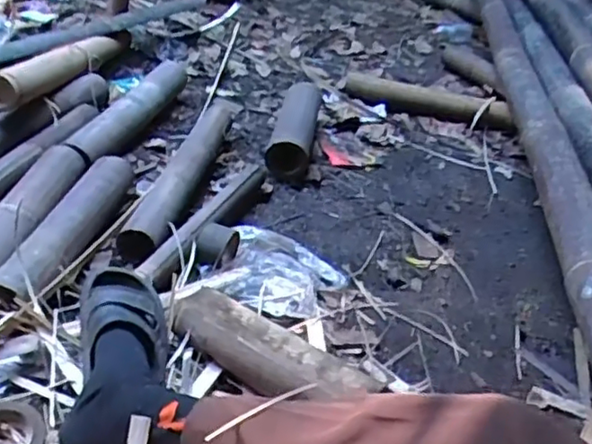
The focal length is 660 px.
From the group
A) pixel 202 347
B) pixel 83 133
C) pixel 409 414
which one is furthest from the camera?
pixel 83 133

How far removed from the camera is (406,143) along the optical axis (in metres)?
1.580

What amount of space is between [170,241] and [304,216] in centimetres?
30.5

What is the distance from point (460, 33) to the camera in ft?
7.672

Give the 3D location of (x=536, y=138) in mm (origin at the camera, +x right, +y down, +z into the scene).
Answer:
(474, -164, 1317)

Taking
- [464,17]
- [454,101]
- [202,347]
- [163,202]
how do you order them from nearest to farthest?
[202,347]
[163,202]
[454,101]
[464,17]

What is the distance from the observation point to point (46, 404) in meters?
0.790

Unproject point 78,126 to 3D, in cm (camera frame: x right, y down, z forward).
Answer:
(-42.4, -18.7, 127.8)

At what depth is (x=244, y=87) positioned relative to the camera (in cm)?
174.5

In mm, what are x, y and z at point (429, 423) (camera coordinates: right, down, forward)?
(111, 167, 551)

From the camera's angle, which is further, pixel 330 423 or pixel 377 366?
pixel 377 366

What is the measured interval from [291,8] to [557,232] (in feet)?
5.605

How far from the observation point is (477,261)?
3.831ft

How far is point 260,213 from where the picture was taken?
122.2 cm

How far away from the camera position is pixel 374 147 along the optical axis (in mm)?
1533

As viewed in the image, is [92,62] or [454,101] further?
[454,101]

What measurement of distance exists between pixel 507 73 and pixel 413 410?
133.2 centimetres

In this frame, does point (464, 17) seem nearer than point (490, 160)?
No

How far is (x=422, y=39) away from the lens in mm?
2355

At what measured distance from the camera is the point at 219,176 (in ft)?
4.298

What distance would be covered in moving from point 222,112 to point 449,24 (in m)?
1.311

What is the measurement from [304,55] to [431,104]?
1.601 feet

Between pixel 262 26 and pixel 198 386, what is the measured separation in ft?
5.256
